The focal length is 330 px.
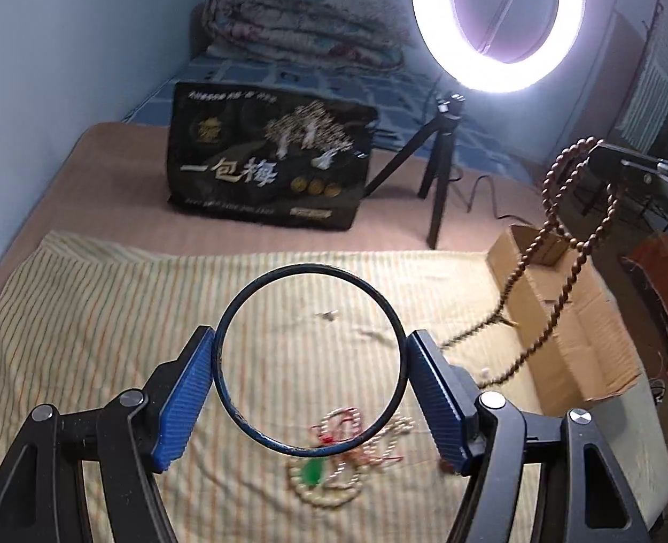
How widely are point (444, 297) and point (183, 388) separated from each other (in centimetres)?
34.1

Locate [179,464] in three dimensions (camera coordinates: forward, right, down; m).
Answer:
(0.196, -0.111, 0.147)

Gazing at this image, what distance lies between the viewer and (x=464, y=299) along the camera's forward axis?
14.94 inches

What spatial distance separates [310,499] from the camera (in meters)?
0.20

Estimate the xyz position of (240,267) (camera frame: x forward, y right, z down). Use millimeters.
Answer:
(327, -95, -3)

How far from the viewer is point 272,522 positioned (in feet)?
0.62

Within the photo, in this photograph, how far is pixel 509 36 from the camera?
0.27m

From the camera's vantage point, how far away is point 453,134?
0.37 metres

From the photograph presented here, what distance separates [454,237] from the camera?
0.47 meters

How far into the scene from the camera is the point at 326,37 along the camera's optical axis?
0.88m

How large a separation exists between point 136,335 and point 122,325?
0.02 m

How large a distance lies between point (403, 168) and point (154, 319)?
47.7 centimetres

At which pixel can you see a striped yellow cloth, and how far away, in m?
(94, 337), 0.231 m

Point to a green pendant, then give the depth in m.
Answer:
[313, 472], 0.221 m

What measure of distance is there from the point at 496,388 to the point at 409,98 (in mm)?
948

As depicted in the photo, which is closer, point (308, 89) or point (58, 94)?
point (58, 94)

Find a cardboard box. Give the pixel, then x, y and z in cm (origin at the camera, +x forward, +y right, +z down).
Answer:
[569,333], at (37.6, 33.7, 9.3)

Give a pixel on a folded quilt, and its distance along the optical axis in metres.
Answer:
(308, 23), 0.837 metres

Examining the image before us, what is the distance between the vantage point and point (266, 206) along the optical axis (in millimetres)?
377

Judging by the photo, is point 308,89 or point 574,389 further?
point 308,89

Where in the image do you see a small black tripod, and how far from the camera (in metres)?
[441,168], 0.392 metres

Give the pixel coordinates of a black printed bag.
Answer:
(271,157)

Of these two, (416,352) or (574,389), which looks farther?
(574,389)
